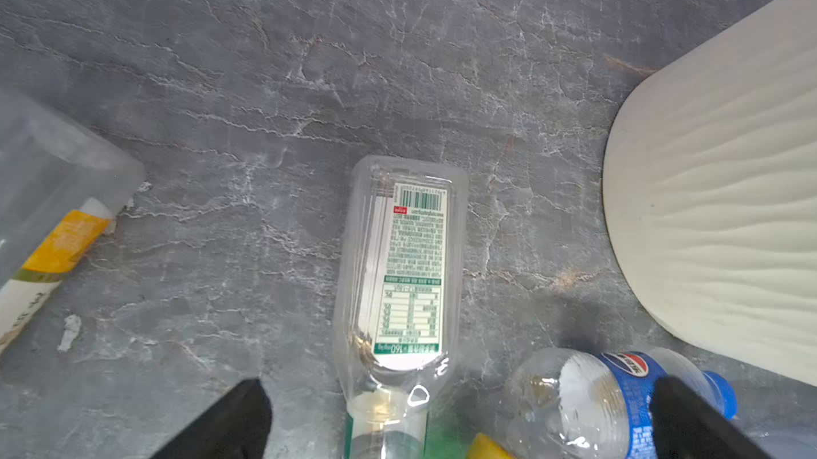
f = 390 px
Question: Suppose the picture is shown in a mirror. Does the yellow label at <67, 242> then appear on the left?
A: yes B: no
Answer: B: no

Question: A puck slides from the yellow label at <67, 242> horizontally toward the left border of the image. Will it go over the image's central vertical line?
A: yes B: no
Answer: B: no

